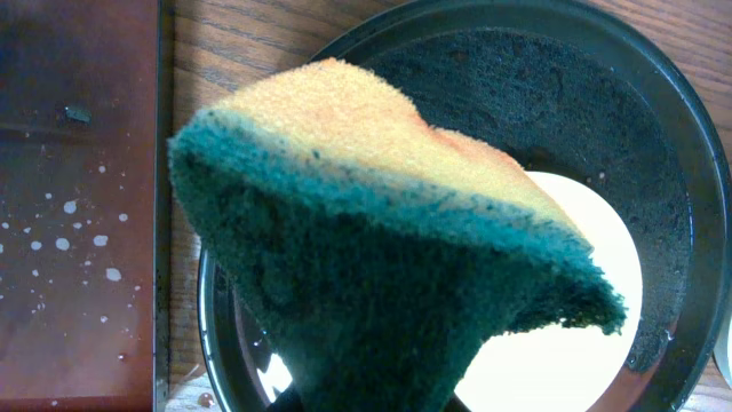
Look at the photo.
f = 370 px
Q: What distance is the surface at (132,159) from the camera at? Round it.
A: ~20 centimetres
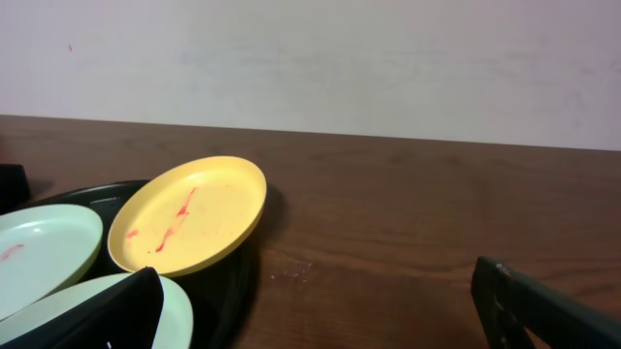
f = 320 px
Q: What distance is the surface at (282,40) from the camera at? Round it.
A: ~55 centimetres
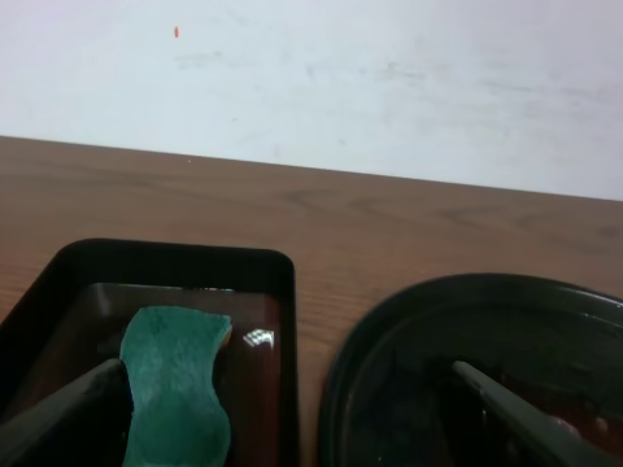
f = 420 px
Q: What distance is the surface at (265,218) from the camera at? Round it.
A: ~48 centimetres
